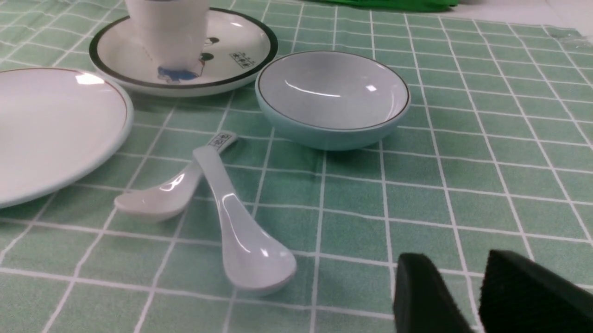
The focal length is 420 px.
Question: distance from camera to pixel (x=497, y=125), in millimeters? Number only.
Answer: 403

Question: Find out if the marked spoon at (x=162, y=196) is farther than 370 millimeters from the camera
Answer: no

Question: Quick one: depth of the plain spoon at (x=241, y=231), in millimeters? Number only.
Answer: 274

